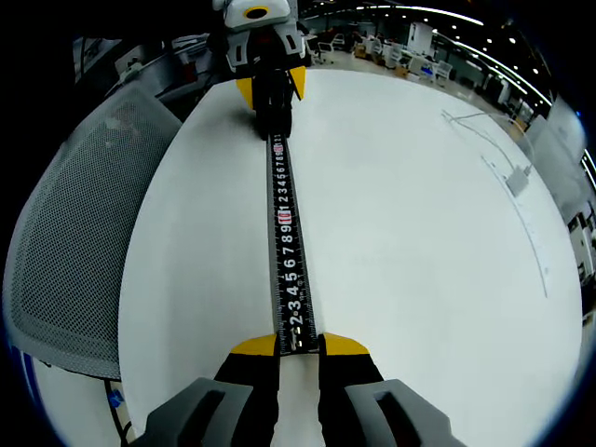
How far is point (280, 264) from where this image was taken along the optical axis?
141mm

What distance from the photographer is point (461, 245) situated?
5.67 inches

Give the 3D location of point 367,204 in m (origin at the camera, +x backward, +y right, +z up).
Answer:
(-0.167, 0.059, 0.029)

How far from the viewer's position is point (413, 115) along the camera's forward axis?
9.74 inches

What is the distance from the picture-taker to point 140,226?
17.0 centimetres

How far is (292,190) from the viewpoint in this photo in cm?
17.6

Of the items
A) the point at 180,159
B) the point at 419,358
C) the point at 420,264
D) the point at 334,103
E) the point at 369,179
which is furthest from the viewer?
the point at 334,103

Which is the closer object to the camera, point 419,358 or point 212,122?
point 419,358

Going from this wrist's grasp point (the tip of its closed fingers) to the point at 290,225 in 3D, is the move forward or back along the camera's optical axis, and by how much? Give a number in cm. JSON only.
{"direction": "forward", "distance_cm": 3.2}

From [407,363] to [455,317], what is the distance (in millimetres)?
58

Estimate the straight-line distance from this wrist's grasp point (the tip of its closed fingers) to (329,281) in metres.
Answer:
0.04

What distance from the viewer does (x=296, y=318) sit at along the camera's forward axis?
0.12 metres

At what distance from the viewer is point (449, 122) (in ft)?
0.82

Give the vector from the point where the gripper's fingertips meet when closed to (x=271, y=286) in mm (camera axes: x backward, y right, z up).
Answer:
(-13, -25, 26)

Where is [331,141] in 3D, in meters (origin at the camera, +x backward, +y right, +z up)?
(-0.210, 0.035, 0.112)

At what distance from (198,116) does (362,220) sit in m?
0.35

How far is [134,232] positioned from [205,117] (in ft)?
0.78

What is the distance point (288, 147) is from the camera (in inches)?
8.18

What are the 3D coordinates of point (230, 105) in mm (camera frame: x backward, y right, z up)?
(-293, -132, 246)

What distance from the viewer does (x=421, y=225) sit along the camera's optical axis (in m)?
0.15

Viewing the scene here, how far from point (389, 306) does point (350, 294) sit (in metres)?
0.03

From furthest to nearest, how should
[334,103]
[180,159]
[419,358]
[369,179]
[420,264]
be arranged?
[334,103]
[180,159]
[369,179]
[420,264]
[419,358]

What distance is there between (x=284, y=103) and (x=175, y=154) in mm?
169

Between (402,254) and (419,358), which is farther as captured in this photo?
(402,254)

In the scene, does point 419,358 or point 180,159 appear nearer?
point 419,358

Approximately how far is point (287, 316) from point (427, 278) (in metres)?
0.11

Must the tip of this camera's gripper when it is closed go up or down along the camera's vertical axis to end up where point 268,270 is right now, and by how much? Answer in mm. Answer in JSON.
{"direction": "up", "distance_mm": 37}
